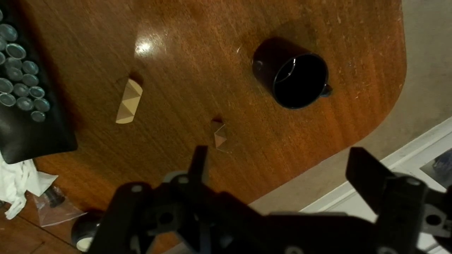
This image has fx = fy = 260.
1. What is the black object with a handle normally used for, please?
Holding drinks
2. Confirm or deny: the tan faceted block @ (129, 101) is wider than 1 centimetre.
yes
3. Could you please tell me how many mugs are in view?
One
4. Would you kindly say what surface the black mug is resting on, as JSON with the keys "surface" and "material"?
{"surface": "table", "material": "wood"}
